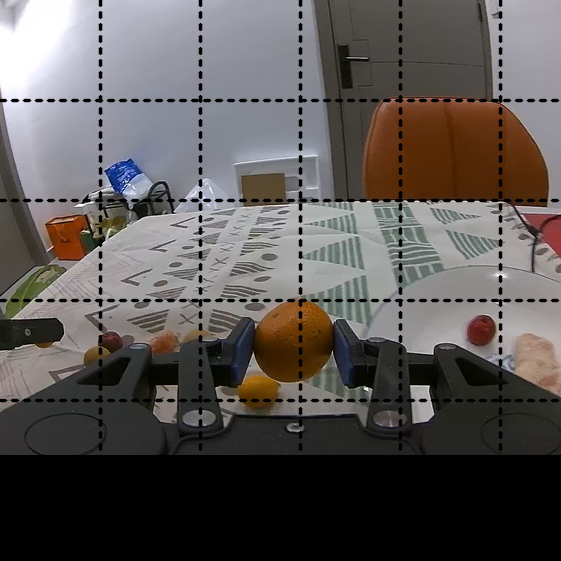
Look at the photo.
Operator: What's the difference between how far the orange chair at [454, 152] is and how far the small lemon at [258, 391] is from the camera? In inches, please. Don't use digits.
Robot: nineteen inches
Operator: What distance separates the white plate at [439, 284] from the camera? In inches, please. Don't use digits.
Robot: nine inches
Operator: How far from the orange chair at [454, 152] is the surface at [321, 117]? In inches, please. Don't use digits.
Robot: forty inches
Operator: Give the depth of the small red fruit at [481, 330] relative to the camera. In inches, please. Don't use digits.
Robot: eight inches
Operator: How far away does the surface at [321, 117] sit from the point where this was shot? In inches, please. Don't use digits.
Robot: sixty-three inches
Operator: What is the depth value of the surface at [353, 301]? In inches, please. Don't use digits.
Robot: eleven inches
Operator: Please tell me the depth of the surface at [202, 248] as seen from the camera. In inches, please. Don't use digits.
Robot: seventeen inches
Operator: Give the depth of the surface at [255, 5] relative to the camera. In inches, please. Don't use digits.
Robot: fifty-five inches
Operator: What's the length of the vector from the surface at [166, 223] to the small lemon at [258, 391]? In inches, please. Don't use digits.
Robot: seventeen inches
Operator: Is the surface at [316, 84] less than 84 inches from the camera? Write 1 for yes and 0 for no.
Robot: 1
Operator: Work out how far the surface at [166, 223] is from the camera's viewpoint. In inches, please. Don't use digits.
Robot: twenty-two inches
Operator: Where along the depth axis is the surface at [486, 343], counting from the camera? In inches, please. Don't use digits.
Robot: eight inches
